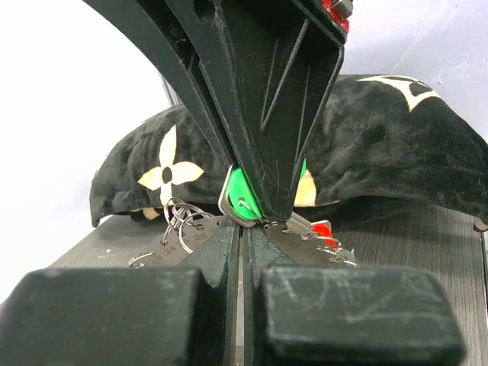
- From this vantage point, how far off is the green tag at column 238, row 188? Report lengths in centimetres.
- 11.8 centimetres
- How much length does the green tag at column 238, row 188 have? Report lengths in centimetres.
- 2.0 centimetres
